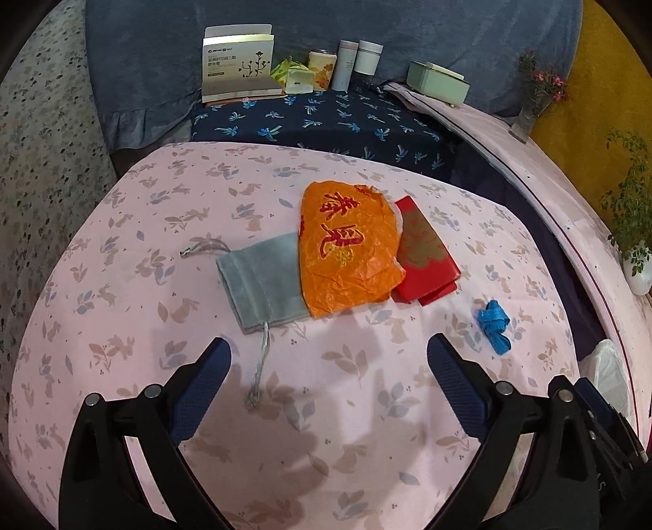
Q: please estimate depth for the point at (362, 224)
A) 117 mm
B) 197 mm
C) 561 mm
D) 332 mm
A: B) 197 mm
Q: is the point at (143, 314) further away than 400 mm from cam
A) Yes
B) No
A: B) No
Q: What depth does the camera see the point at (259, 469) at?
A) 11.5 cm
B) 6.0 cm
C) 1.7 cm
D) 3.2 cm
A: A) 11.5 cm
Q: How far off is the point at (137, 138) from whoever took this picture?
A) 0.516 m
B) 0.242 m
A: A) 0.516 m
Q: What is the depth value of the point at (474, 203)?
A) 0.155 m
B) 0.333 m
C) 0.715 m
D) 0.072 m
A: B) 0.333 m
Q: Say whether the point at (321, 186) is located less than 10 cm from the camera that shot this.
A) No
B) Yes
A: A) No
